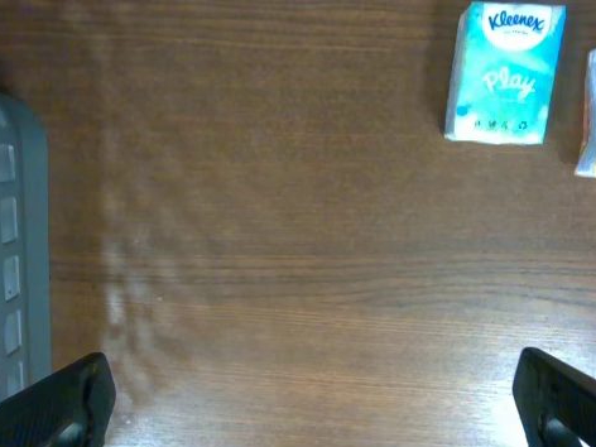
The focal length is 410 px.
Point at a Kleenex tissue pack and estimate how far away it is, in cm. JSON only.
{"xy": [510, 32], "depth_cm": 22.6}
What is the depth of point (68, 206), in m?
0.29
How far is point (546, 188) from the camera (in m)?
0.27
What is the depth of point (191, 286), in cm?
29.9
